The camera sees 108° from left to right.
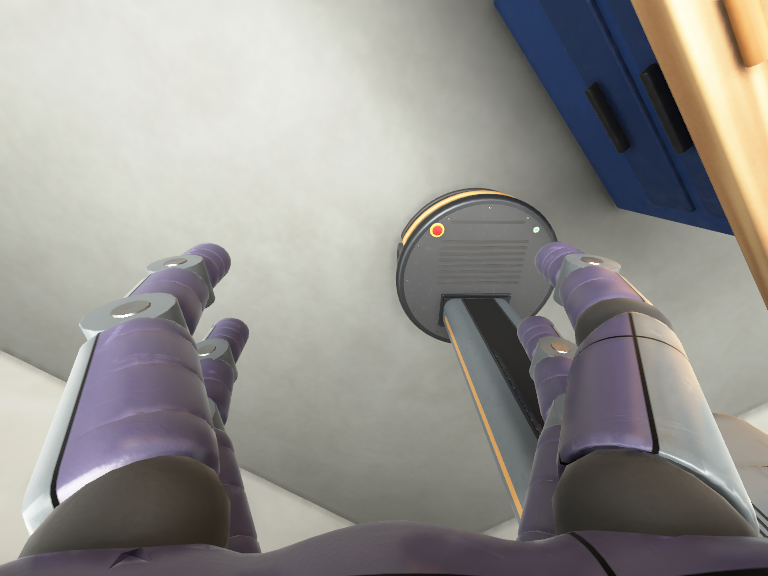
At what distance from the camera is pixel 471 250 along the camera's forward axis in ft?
3.150

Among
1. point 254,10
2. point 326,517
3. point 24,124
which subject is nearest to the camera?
point 254,10

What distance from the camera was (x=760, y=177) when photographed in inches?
16.24

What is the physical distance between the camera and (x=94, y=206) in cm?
113.3

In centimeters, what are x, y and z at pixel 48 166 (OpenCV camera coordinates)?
(-128.4, -46.5, 106.6)

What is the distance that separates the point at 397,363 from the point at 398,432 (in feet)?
1.836

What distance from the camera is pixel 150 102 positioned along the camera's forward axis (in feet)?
3.215

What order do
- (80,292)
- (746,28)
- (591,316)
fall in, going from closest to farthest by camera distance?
(591,316) → (746,28) → (80,292)

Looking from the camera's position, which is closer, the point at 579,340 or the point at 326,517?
the point at 579,340

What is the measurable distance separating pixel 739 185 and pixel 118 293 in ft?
6.561

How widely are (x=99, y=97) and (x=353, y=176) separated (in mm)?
910

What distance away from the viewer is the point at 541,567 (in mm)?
28

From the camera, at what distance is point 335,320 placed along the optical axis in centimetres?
138.6

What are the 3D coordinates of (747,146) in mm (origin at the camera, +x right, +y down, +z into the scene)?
(514, -200, 394)

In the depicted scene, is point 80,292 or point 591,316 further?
point 80,292

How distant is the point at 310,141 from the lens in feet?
3.408

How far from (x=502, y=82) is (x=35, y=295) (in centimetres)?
220.4

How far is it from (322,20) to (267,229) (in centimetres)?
73.6

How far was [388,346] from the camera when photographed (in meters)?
1.461

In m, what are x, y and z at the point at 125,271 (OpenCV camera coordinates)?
(-1.168, -0.075, 1.259)

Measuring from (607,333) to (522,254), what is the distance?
1.002 metres

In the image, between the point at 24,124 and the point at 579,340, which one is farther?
the point at 24,124

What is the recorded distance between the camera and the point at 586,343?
0.233 ft
